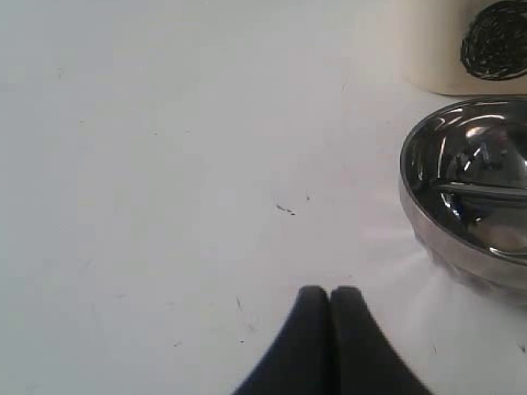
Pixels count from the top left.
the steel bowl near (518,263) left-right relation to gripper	Right.
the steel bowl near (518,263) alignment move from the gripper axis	0.08 metres to the right and 0.03 metres down.
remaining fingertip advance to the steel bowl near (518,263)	0.09 metres.
